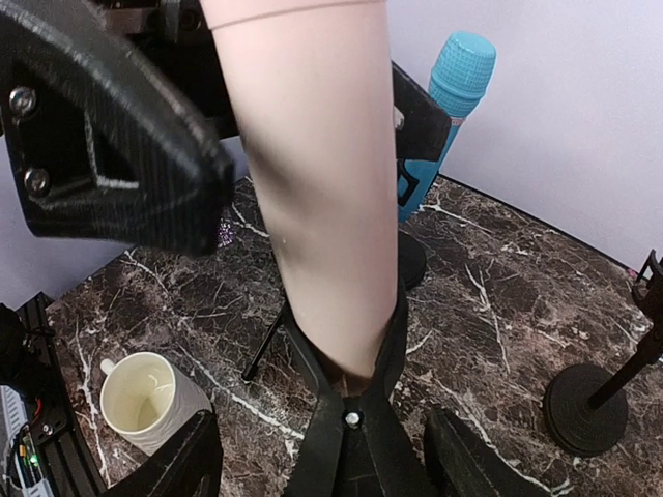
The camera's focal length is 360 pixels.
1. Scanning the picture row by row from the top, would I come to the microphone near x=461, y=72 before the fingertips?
Yes.
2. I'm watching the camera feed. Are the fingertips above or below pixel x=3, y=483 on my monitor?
The fingertips appear above pixel x=3, y=483 in the image.
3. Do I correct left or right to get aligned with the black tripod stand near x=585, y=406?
Relative to my fingers, the black tripod stand near x=585, y=406 is on my right.
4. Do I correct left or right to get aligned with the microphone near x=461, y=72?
Relative to my fingers, the microphone near x=461, y=72 is on my right.
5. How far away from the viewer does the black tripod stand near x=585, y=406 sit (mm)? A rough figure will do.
The camera is separated from the black tripod stand near x=585, y=406 by 282mm.
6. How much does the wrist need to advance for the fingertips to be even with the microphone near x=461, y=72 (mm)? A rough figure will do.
Moving straight along its axis, the tool tip reaches the level of the microphone near x=461, y=72 after 187mm.
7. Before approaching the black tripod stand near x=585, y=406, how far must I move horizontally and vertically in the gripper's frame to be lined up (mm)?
The alignment correction needed for the black tripod stand near x=585, y=406 in the gripper's frame is 282mm to the right and 186mm down.
